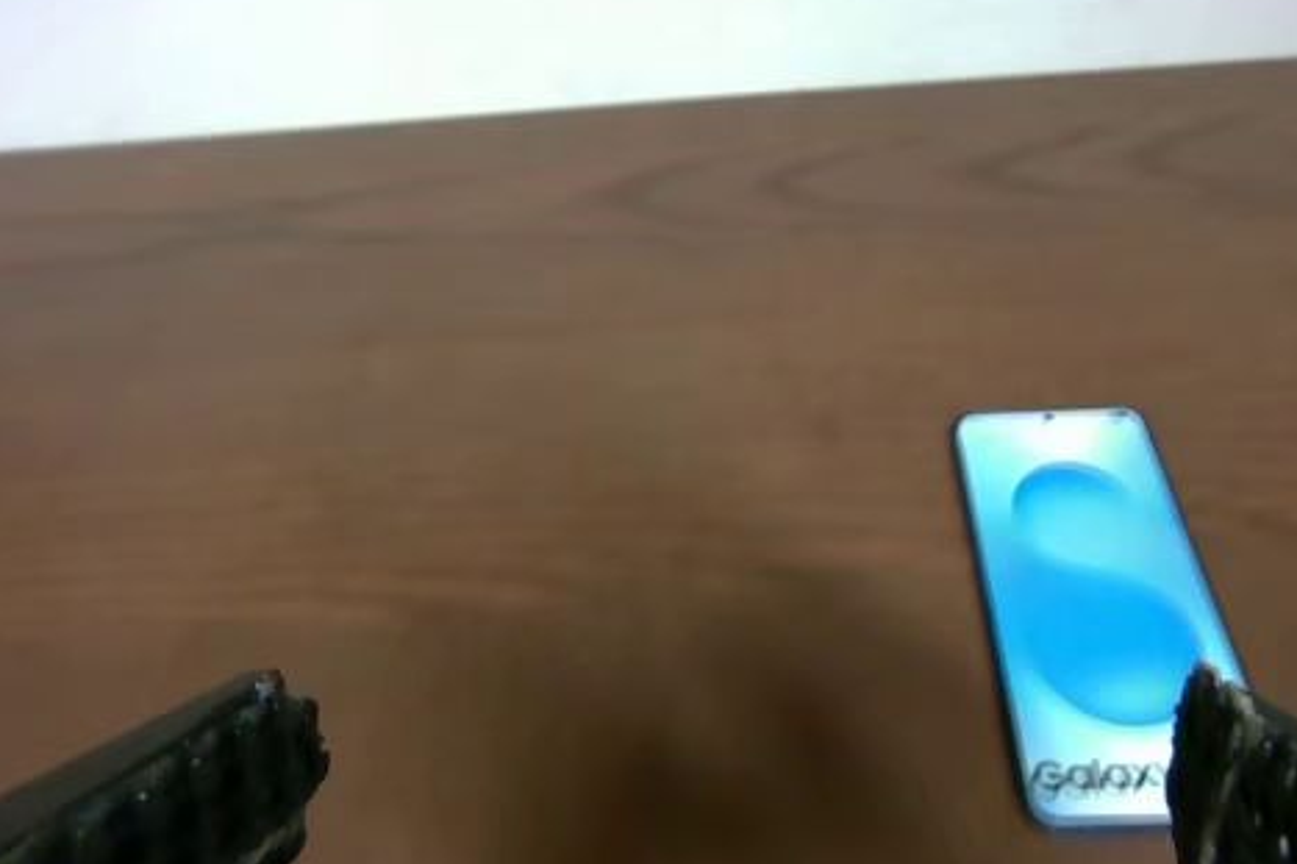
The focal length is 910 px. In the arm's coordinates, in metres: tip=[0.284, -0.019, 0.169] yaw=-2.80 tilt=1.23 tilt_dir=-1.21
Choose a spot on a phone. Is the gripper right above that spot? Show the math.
Phone: pixel (1098, 595)
Spot straight below the gripper: below the image
Offset right in the image ≈ 0.108 m
Offset up in the image ≈ 0.126 m
Image right, in the arm's axes = (cos(yaw), sin(yaw)) = (cos(-2.80), sin(-2.80)) = (-0.942, -0.335)
Image up, in the arm's axes = (-sin(yaw), cos(yaw)) = (0.335, -0.942)
Move = offset right × image right + offset up × image up = 0.108 × (-0.942, -0.335) + 0.126 × (0.335, -0.942) = (-0.060, -0.155) m
New position = tip + move = (0.284, -0.019) + (-0.060, -0.155) = (0.224, -0.174) m
Length of the move = √((-0.060)² + (-0.155)²) = 0.166 m
Lined up (within 0.02 m)? 0.166 ≥ 0.02, so no
